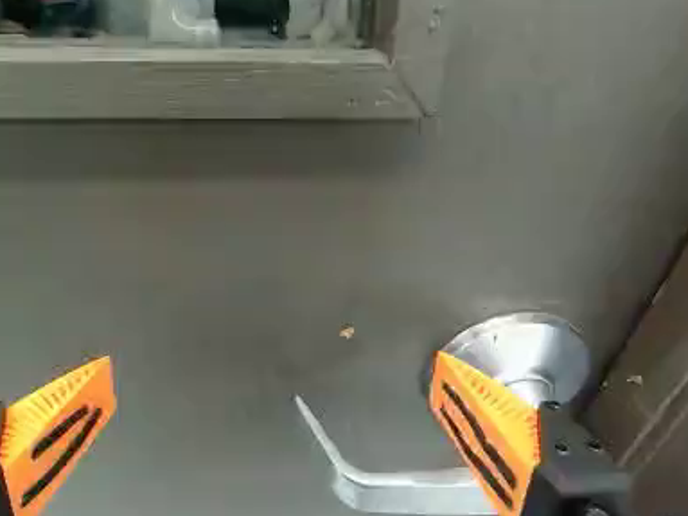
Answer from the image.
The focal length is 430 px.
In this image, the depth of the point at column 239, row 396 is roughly 247 mm.
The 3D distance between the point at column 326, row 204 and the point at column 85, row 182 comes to 105 mm.
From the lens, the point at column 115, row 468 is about 267 mm away.
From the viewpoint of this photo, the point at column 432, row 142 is 187 mm away.
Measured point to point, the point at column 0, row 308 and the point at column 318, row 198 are 171 mm apart.
